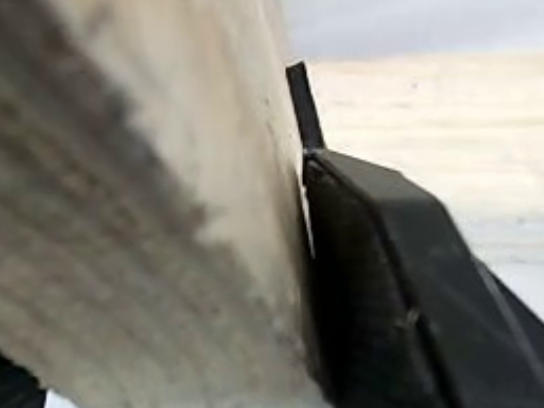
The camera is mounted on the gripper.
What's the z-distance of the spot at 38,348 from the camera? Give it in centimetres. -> Around 6.2 cm.
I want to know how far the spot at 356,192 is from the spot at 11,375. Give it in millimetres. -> Around 42 mm.
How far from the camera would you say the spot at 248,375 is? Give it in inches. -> Around 2.8 in.
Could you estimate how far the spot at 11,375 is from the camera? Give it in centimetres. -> Around 6.6 cm.
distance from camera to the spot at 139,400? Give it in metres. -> Around 0.071 m.
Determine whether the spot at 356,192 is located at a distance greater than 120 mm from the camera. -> No.
